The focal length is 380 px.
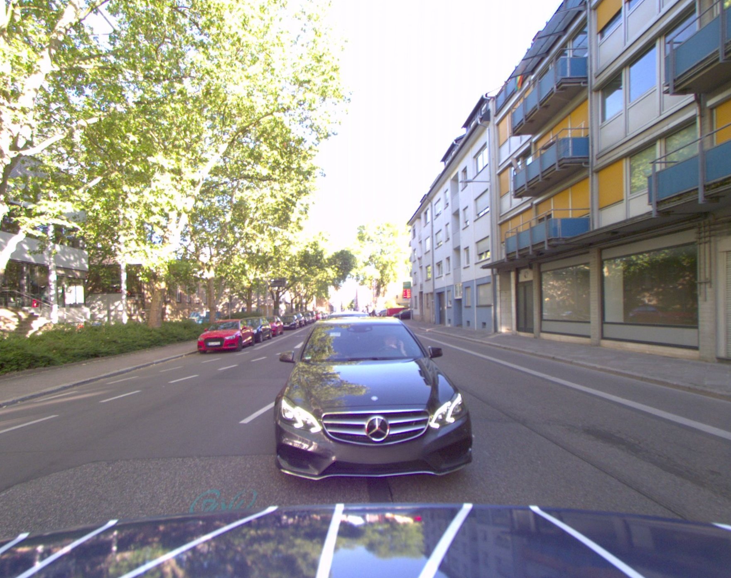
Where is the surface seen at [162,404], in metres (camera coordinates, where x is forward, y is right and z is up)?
(6.92, -3.95, -2.24)

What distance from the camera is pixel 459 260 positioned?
101ft

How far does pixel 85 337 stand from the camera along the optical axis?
545 inches

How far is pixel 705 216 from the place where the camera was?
944 centimetres

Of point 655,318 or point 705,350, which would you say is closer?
point 705,350

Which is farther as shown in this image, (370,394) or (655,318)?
(655,318)

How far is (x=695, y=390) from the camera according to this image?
7.52m

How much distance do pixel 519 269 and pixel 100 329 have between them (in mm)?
19445

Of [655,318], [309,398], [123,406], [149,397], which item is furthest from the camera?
[655,318]

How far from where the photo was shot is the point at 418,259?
4511cm

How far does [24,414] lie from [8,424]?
64cm

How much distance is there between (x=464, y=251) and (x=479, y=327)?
19.6ft

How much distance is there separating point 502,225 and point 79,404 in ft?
66.7

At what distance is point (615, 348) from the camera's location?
12734mm

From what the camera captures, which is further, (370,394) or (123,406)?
(123,406)

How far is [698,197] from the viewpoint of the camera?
8.41 metres

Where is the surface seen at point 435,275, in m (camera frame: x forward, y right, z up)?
(36.95, 6.52, 1.16)

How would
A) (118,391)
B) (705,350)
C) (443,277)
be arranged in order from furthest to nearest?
(443,277) → (705,350) → (118,391)

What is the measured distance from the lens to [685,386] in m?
7.79

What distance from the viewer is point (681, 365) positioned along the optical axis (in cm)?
1006

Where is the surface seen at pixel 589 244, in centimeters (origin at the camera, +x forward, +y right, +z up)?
(1310, 727, 142)

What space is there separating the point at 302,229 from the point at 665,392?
93.5ft

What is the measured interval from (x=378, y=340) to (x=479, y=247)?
21643 mm
